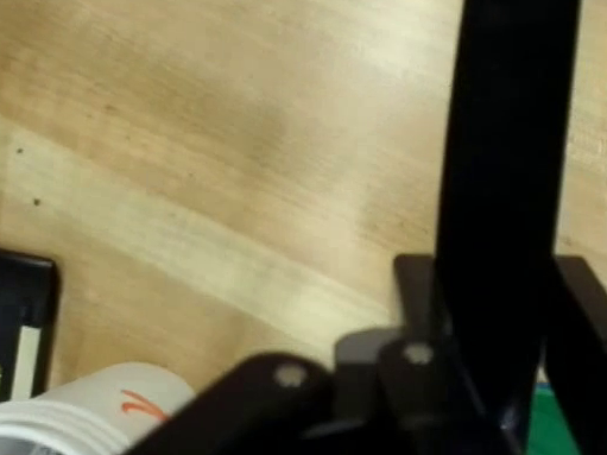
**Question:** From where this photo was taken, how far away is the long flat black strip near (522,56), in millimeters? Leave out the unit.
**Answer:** 151

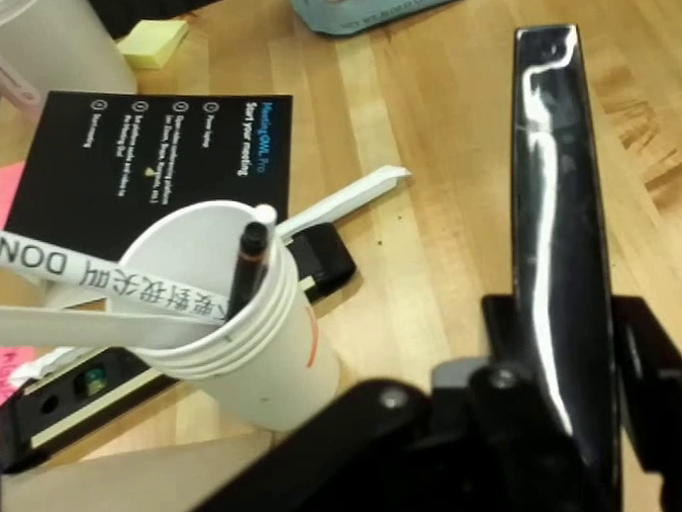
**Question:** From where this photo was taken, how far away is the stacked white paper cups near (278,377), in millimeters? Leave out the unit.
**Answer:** 348

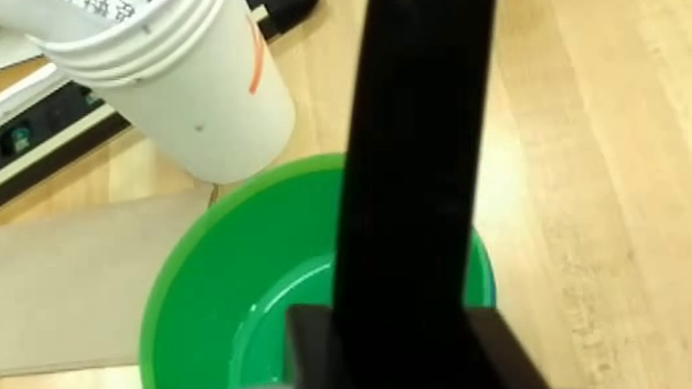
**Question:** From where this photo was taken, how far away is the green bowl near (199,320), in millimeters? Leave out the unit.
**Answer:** 345

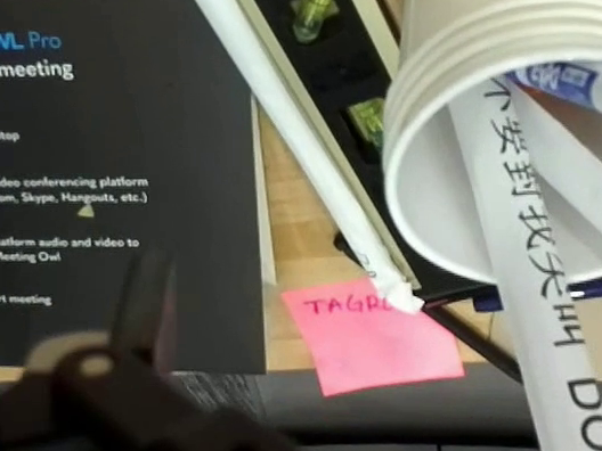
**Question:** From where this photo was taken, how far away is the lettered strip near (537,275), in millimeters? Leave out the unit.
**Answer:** 216

